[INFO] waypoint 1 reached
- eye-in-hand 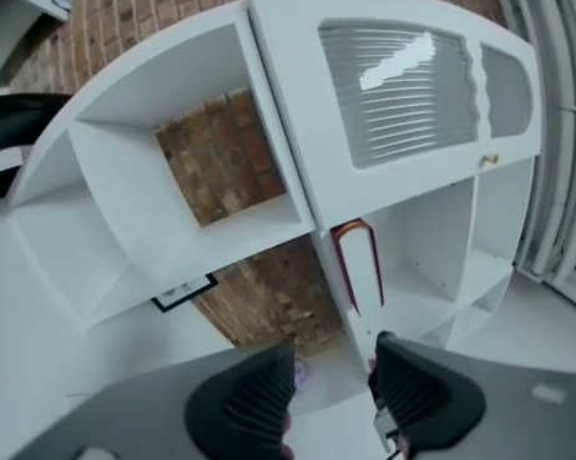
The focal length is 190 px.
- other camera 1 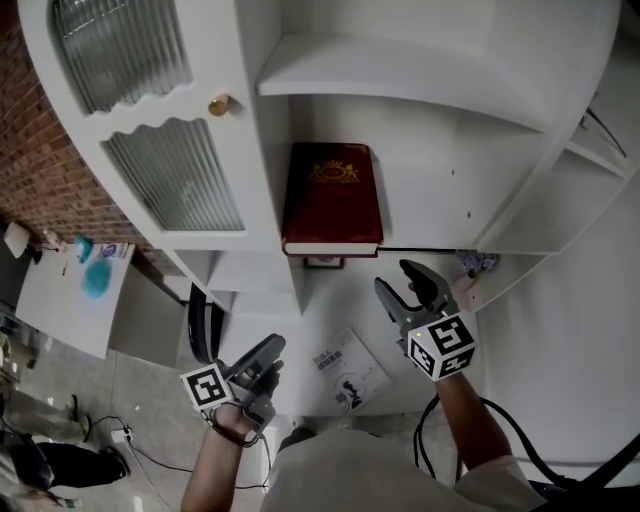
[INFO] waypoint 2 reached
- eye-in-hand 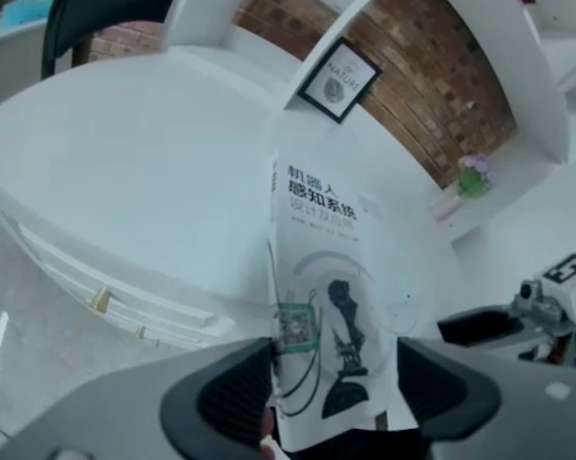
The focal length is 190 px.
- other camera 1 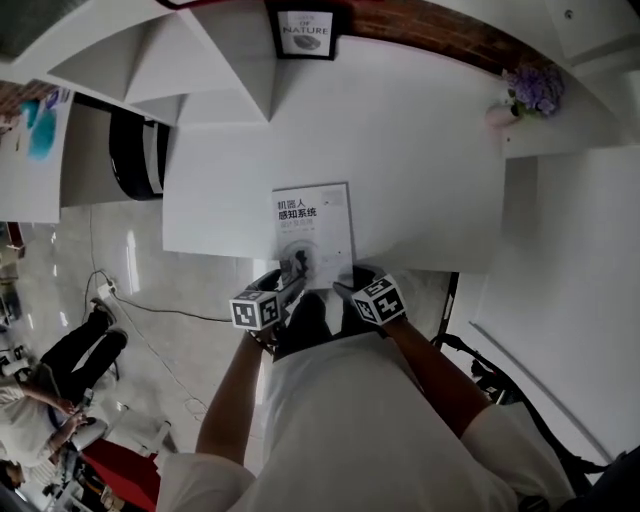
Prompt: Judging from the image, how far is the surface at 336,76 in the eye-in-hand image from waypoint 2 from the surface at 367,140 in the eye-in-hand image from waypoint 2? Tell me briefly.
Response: Roughly 0.217 m.

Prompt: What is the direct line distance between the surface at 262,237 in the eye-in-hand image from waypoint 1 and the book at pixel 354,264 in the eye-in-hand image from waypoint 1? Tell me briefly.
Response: About 0.133 m apart.

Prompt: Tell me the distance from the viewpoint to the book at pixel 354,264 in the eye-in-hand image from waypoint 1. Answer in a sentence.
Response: The camera is 0.248 m from the book at pixel 354,264 in the eye-in-hand image from waypoint 1.

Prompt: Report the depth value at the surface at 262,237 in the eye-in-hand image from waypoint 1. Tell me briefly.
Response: Estimated at 0.252 m.

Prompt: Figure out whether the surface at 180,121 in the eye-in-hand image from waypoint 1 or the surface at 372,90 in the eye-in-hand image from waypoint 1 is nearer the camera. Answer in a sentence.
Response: That would be the surface at 372,90 in the eye-in-hand image from waypoint 1.

